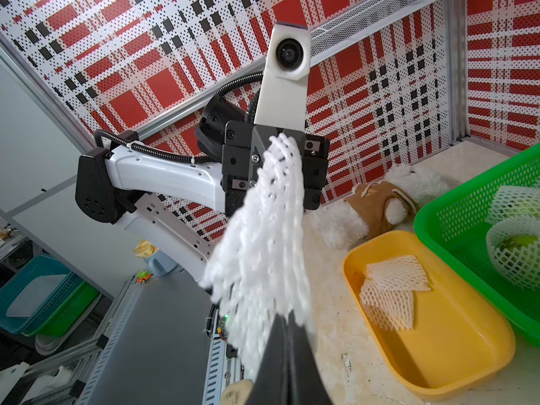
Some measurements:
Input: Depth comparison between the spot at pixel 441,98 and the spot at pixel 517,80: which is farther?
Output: The spot at pixel 441,98.
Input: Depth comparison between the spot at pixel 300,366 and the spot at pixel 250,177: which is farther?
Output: The spot at pixel 250,177.
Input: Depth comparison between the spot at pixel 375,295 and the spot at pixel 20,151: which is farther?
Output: The spot at pixel 20,151.
